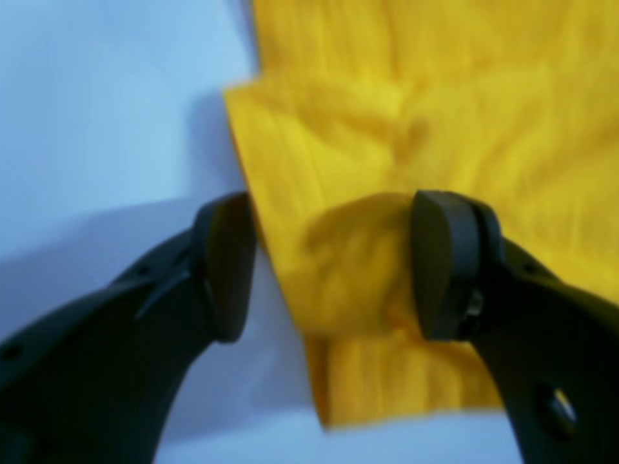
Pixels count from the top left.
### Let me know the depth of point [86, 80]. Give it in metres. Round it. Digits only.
0.12

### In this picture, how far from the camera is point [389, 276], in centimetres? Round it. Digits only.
12

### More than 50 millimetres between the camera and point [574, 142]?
Yep

